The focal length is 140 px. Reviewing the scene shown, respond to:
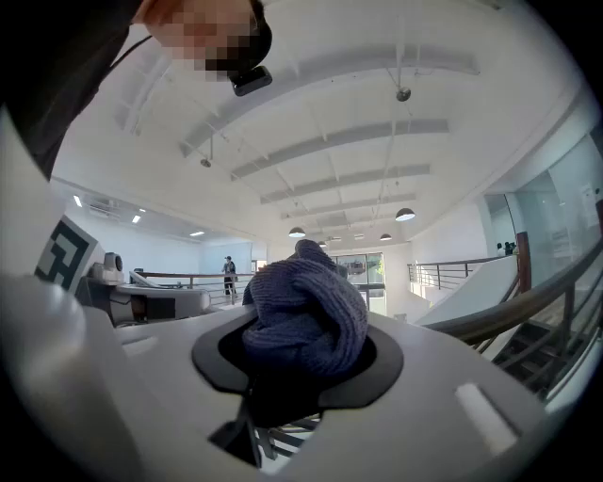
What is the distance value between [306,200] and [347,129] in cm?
225.9

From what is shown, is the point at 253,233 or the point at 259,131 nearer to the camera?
the point at 259,131

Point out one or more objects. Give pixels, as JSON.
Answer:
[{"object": "bunched dark-blue knitted cloth", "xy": [306, 302]}]

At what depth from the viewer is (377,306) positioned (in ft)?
16.764

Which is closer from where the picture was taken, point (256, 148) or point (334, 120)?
point (334, 120)

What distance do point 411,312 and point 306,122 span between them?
6767 millimetres

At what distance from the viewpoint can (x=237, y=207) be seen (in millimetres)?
3267

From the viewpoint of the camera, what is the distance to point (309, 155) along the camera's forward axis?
91.43 inches

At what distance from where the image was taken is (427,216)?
2.905m

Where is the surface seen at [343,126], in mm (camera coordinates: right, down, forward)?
(689, -1731, 1844)

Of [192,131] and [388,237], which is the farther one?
[388,237]

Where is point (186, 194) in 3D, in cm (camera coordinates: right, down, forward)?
(-205.9, -76.3, 210.5)

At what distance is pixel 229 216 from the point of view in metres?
3.044

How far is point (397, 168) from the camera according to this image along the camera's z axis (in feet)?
8.466

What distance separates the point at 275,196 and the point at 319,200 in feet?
4.103

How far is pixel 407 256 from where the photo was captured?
15.327 feet

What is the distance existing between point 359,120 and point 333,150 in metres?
0.637

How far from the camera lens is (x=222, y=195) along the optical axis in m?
2.855
